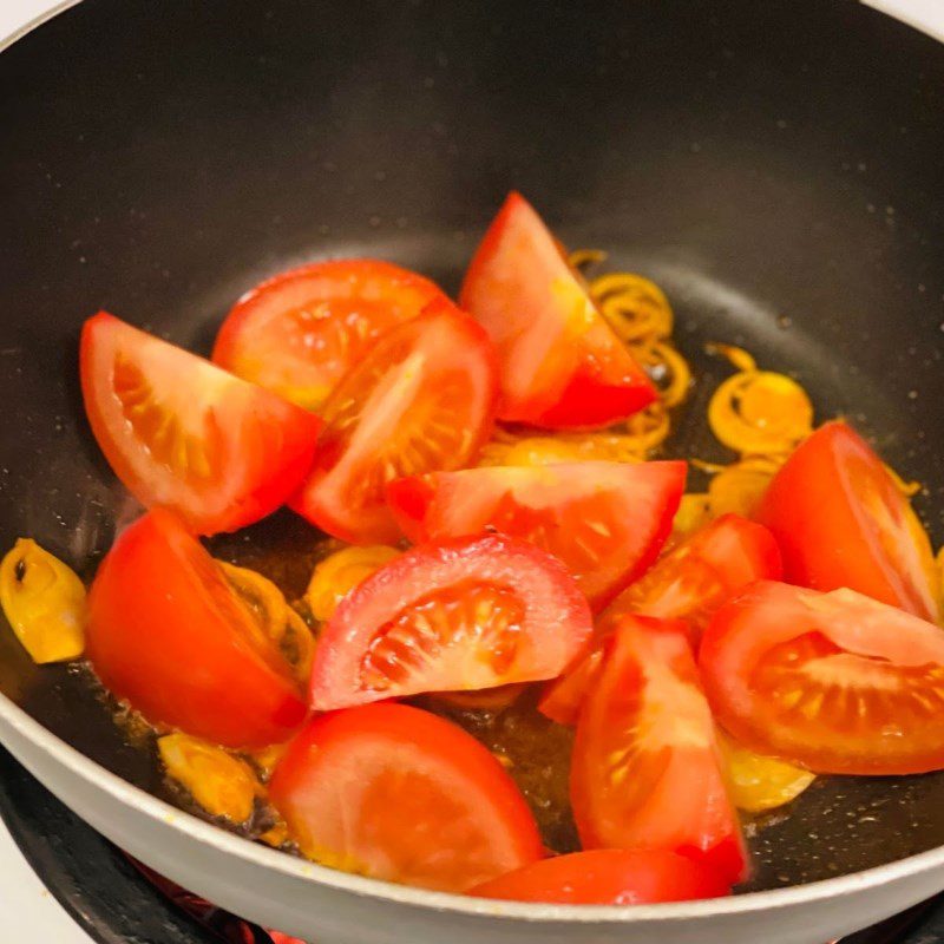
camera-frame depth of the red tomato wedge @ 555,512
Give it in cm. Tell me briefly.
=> Its depth is about 39.0 cm.
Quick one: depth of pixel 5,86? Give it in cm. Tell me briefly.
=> About 38.8 cm from the camera.
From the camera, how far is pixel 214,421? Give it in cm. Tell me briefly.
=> I'd say 39.9 cm.
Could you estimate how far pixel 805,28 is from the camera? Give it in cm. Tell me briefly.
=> 43.3 cm from the camera.
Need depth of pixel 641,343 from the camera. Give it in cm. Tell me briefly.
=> Approximately 46.3 cm.
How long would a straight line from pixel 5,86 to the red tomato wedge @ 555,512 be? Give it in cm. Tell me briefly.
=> Looks like 15.1 cm.
